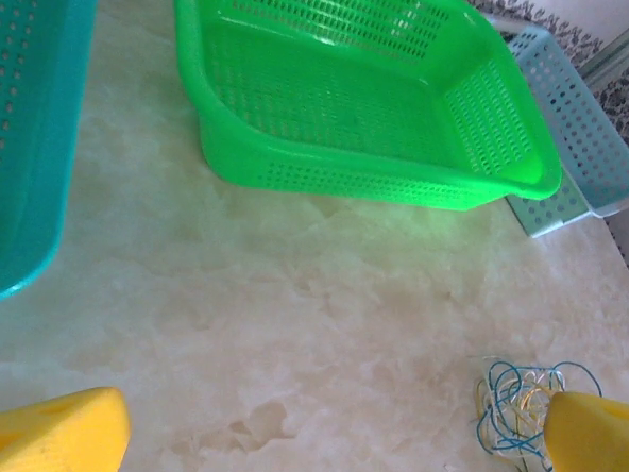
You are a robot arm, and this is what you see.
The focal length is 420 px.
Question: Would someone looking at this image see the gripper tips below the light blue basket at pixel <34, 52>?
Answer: yes

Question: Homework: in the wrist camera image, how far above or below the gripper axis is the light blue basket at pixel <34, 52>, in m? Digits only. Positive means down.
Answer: -0.075

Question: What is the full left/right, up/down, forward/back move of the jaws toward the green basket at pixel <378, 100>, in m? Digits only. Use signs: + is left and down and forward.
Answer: -0.048, -0.025, 0.440

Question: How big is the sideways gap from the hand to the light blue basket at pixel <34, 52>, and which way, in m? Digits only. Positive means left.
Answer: 0.222

